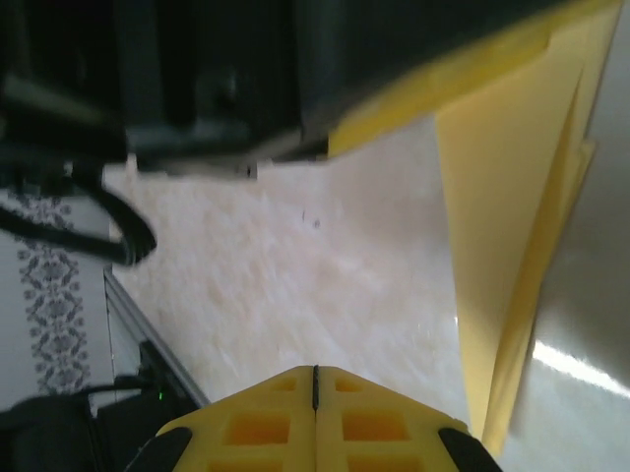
[request] Compared with the point at (x=594, y=233), is the point at (x=410, y=378) farther from the camera? True or false?
[reply] true
[request] Is the point at (x=409, y=241) more than 70 millimeters from where the picture was taken? True or false?
[reply] true
[request] Guess how far the point at (x=312, y=387) is from the lens. Give it in millimeters.
[reply] 77 millimeters
[request] How far back from the lens is the point at (x=513, y=100)? Give it in millimeters.
[reply] 104 millimeters
[request] What's the depth of the point at (x=69, y=177) in this frame? Give it in millimeters.
[reply] 83 millimeters
